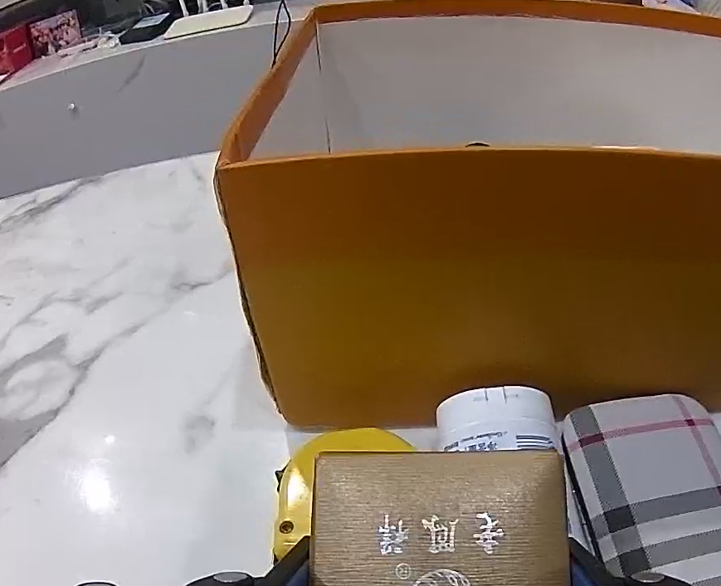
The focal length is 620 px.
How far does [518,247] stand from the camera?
0.178 meters

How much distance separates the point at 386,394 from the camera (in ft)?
0.725

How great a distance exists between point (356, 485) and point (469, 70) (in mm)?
286

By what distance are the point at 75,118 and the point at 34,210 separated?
1.061m

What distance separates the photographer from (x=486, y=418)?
0.653ft

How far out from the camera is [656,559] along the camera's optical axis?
0.155 metres

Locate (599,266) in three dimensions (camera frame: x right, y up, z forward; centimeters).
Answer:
(7.2, 1.0, 17.9)

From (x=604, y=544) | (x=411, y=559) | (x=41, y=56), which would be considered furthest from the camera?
(x=41, y=56)

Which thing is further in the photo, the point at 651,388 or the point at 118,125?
the point at 118,125

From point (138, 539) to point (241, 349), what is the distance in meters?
0.102

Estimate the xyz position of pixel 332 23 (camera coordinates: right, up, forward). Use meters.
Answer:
(-0.020, 0.155, 0.333)

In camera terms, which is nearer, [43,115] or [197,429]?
[197,429]

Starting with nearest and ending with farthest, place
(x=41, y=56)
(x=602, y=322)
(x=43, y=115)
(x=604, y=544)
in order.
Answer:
(x=604, y=544) < (x=602, y=322) < (x=43, y=115) < (x=41, y=56)

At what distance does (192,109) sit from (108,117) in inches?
8.37

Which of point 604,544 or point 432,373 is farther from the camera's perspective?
point 432,373

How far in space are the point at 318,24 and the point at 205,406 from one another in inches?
8.62

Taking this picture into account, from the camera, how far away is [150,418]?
0.833 ft

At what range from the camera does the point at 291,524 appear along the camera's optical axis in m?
0.185

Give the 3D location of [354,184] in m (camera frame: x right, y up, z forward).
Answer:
(-0.002, 0.030, 0.169)

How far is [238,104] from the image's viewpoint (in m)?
1.330

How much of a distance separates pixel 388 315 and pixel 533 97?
0.728 ft

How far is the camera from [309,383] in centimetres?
22.0

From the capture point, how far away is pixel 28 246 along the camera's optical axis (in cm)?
39.7
